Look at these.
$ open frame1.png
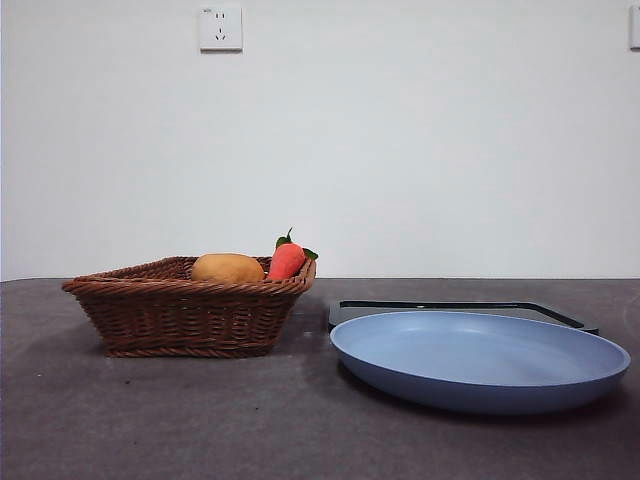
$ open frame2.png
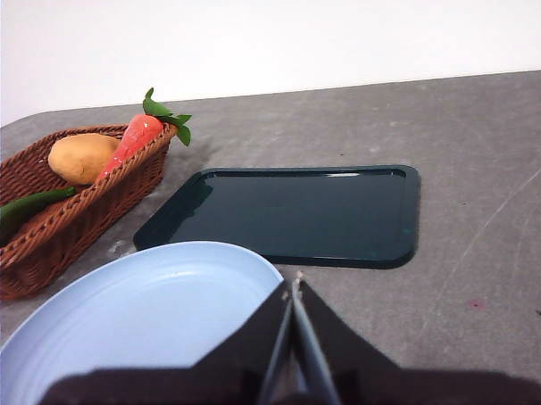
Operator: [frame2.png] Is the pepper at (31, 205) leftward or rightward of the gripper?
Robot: To line up with the pepper at (31, 205), the gripper must shift left.
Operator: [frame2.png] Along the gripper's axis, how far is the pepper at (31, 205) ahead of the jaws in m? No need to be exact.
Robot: Depth-wise, along the approach, the pepper at (31, 205) lies in front of the fingers by 0.31 metres.
